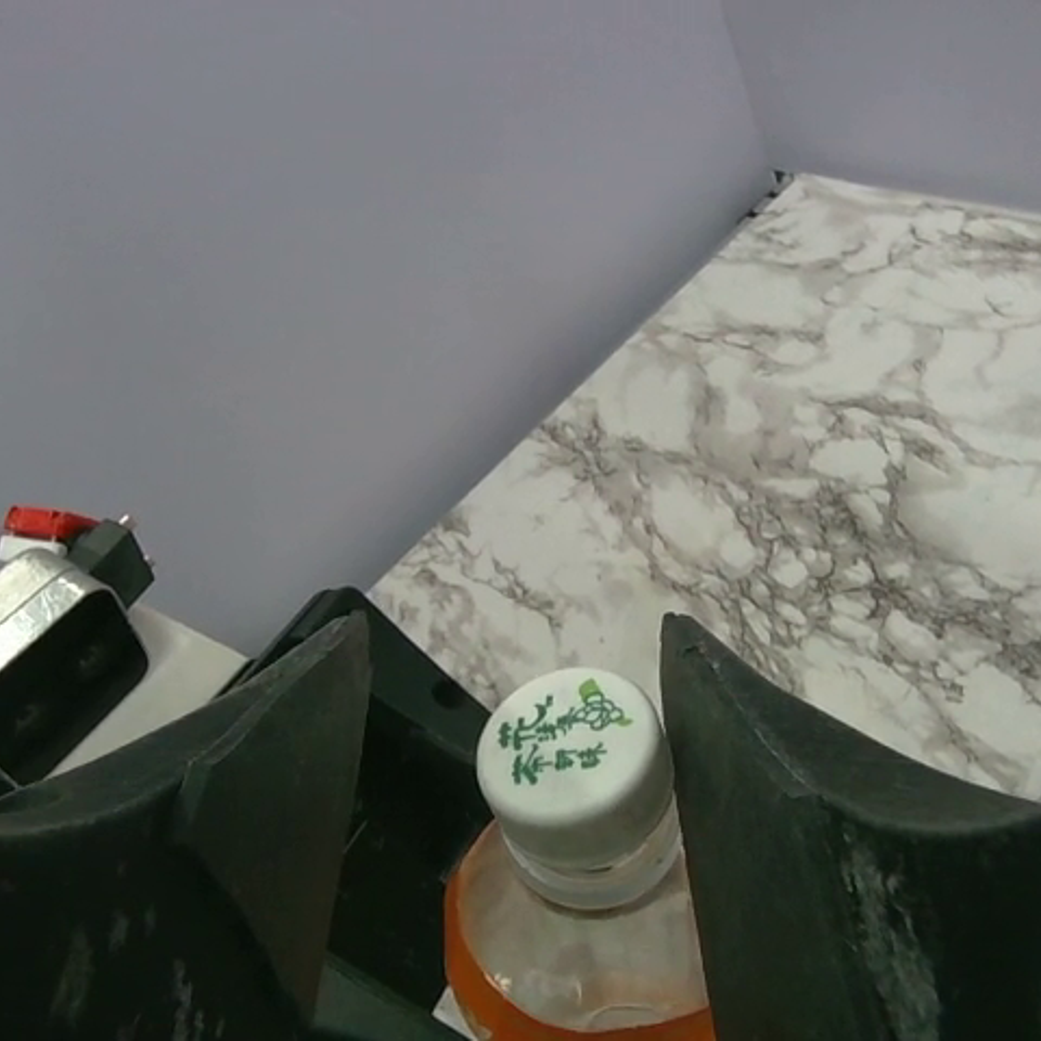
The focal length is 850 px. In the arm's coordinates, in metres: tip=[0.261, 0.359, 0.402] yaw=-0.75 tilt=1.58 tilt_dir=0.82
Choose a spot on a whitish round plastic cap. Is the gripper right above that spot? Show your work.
Whitish round plastic cap: pixel (573, 764)
Going straight down, the gripper lands at: (871, 1032)
Error right in the image ≈ 0.012 m (measured parallel to the ground, though from here the point appears left of the landing spot)
Error up in the image ≈ -0.028 m (measured parallel to the ground, though from here the point appears above the landing spot)
Image right, in the arm's axes = (cos(yaw), sin(yaw)) = (cos(-0.75), sin(-0.75)) = (0.732, -0.682)
Image up, in the arm's axes = (-sin(yaw), cos(yaw)) = (0.682, 0.732)
Move = error right * image right + error up * image up = 0.012 * (0.732, -0.682) + (-0.028) * (0.682, 0.732) = (-0.010, -0.029) m
Target = tip + move = (0.261, 0.359) + (-0.010, -0.029) = (0.251, 0.330) m
Length of the move = sqrt((-0.010)^2 + (-0.029)^2) = 0.031 m
Lined up (within 0.02 m)? 0.031 >= 0.02, so no
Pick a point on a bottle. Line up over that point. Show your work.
Bottle: pixel (569, 901)
Going straight down, the gripper lands at: (871, 1032)
Error right in the image ≈ 0.001 m
Error up in the image ≈ -0.040 m (measured parallel to the ground, though from here the point appears above the landing spot)
Image right, in the arm's axes = (cos(yaw), sin(yaw)) = (cos(-0.75), sin(-0.75)) = (0.732, -0.682)
Image up, in the arm's axes = (-sin(yaw), cos(yaw)) = (0.682, 0.732)
Move = error right * image right + error up * image up = 0.001 * (0.732, -0.682) + (-0.040) * (0.682, 0.732) = (-0.027, -0.030) m
Target = tip + move = (0.261, 0.359) + (-0.027, -0.030) = (0.234, 0.329) m
Length of the move = sqrt((-0.027)^2 + (-0.030)^2) = 0.040 m
Already lined up (within 0.02 m)? 0.040 >= 0.02, so no
